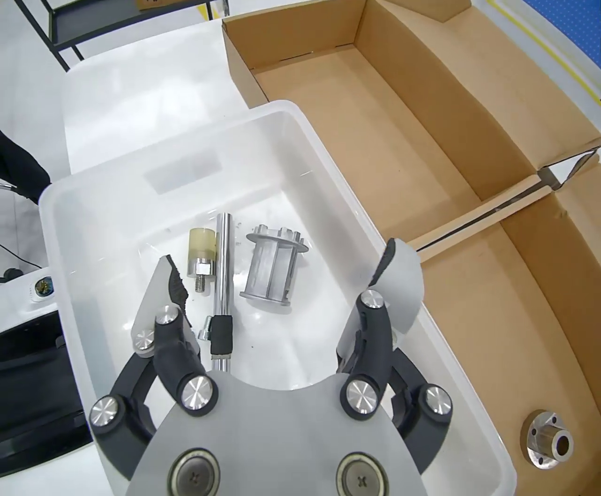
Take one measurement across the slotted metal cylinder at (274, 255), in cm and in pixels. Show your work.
Actual size: about 6.5 cm
Edge pixels: (265, 299), (280, 228)
Size in the image = sqrt((280 - 265)^2 + (299 - 228)^2) = 73 px
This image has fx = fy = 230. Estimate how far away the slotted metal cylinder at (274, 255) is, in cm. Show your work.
Depth = focal length * actual size / size in the image = 230 * 6.5 / 73 = 20.5 cm
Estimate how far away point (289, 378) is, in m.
0.204
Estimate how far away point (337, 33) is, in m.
0.309
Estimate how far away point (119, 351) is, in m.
0.207
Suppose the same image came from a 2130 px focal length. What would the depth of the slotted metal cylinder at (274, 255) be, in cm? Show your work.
Depth = focal length * actual size / size in the image = 2130 * 6.5 / 73 = 189.7 cm
